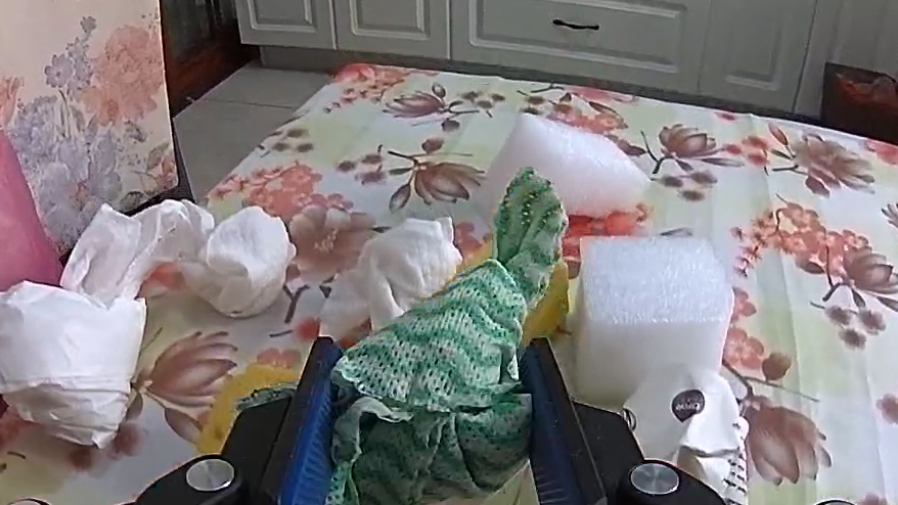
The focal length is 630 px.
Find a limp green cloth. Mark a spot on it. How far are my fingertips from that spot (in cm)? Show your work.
Where the fingertips would meet: at (432, 378), depth ≈ 12.9 cm
Limp green cloth: at (432, 412), depth ≈ 10.0 cm
Forward = object depth - fingertip depth = 10.0 - 12.9 = -2.9 cm
Right of the fingertips ≈ 0.0 cm
Down from the fingertips ≈ -0.2 cm
Straight-line distance = sqrt(forward^2 + right^2 + down^2) = sqrt((-2.9)^2 + 0.0^2 + (-0.2)^2) = 2.9 cm
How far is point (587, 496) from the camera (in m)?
0.072
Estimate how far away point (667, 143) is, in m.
0.454
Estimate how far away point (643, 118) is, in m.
0.488
